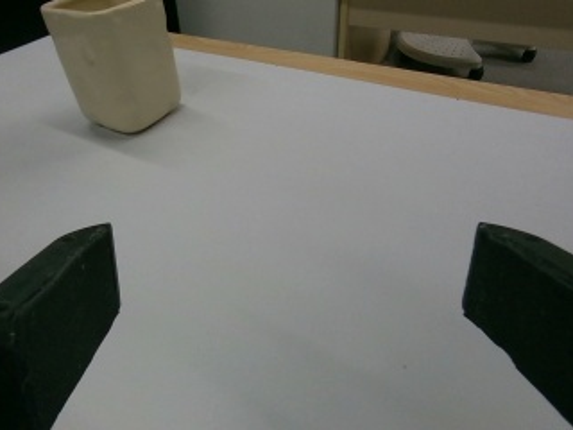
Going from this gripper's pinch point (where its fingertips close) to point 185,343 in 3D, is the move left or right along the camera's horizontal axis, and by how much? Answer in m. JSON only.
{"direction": "left", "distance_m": 0.052}

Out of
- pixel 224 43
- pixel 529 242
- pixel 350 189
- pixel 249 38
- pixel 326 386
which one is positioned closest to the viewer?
pixel 529 242

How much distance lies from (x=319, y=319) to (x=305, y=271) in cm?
3.3

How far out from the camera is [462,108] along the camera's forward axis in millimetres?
369

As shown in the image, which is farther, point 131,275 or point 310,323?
point 131,275

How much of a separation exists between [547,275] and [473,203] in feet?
0.692

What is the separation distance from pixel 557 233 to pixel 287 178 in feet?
0.576

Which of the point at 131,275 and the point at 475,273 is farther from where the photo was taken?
the point at 131,275

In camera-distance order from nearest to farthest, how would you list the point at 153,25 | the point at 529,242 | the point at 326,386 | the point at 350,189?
the point at 529,242 → the point at 326,386 → the point at 350,189 → the point at 153,25

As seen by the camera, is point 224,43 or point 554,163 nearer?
point 554,163

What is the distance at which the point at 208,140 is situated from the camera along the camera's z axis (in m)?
0.341

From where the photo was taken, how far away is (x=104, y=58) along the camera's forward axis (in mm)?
297

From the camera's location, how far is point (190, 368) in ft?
0.615

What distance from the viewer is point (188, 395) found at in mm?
178

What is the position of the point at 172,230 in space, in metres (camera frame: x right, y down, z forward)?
(-0.077, 0.010, 0.259)

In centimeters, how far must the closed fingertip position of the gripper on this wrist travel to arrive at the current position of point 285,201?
16.6

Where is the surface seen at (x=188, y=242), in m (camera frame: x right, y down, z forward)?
(-0.064, 0.018, 0.250)

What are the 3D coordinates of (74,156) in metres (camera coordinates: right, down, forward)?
(-0.187, -0.051, 0.329)

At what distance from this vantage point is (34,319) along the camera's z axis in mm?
60

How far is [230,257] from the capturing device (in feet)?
0.788

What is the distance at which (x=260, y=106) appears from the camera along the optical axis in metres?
0.385

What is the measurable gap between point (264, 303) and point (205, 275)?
0.041 m

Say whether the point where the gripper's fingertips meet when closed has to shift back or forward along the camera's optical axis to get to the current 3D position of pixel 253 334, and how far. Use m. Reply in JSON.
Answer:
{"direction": "forward", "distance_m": 0.089}

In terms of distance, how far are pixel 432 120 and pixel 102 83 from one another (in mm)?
285

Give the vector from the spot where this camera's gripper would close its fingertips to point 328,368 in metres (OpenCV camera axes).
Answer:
(0.020, 0.067, 0.075)

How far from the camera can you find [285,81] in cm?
42.4

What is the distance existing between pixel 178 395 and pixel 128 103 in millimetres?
250
